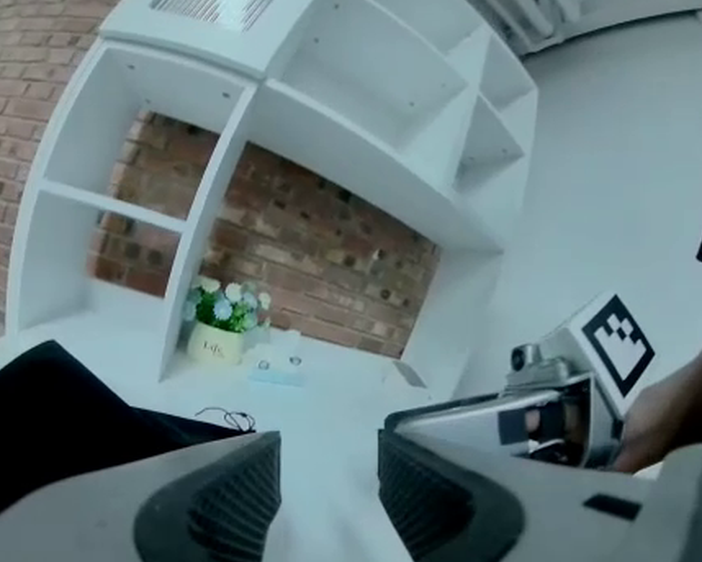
Q: Which one is closer to the lens, the spot at pixel (411, 102) or the spot at pixel (151, 294), in this image?
A: the spot at pixel (151, 294)
Q: Need to know how much deeper the spot at pixel (303, 320) is than the spot at pixel (437, 212). A rough figure will do.
A: 133 millimetres
Q: Say the depth of the spot at pixel (362, 423). A rough figure will do.
A: 461 millimetres
Q: What is the distance between the camera and the spot at pixel (532, 222)? A rough figure will do.
A: 913 millimetres
Q: Give the depth of the spot at pixel (167, 262) relative to the camera. A rough figure will do.
A: 550 millimetres
